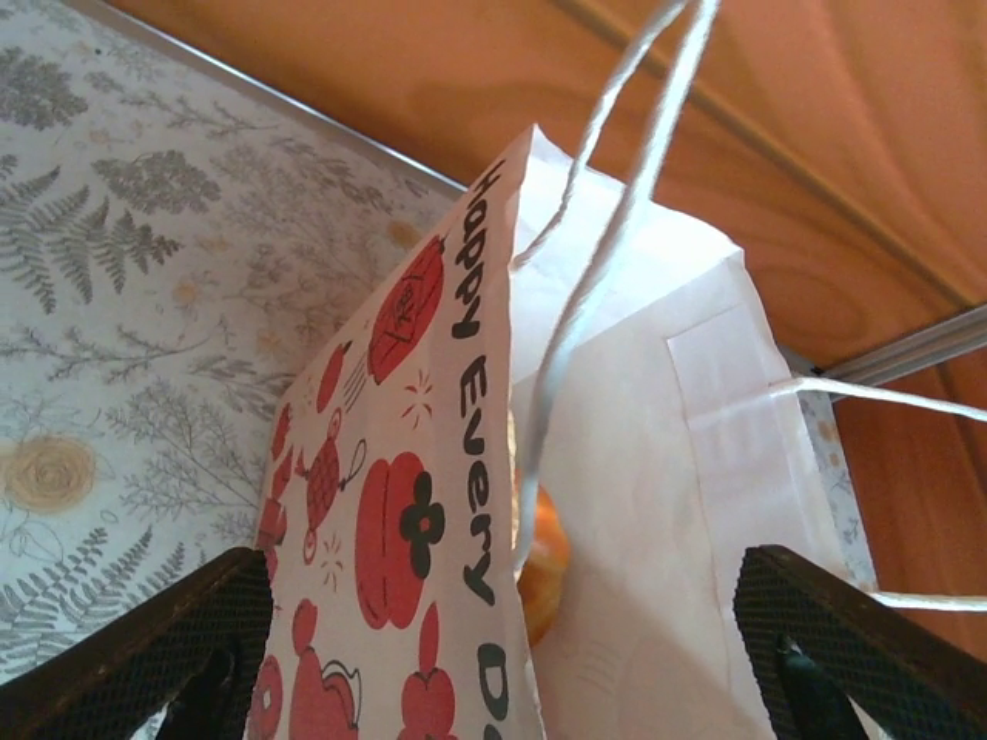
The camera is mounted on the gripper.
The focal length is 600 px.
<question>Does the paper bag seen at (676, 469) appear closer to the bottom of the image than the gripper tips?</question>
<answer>No.</answer>
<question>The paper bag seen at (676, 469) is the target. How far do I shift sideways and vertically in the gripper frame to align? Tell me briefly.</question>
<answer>The gripper should go 7.5 cm right and 8.2 cm down.</answer>
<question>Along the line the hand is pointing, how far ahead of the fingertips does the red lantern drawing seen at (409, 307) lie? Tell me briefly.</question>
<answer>The red lantern drawing seen at (409, 307) is 13.9 cm ahead.</answer>
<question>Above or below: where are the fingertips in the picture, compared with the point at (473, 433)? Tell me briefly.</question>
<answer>In the picture, the fingertips are below the point at (473, 433).</answer>
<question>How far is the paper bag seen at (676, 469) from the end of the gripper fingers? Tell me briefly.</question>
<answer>My estimate: 18.1 cm.</answer>
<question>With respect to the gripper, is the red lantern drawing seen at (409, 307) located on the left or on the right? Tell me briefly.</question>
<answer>Easy: left.</answer>
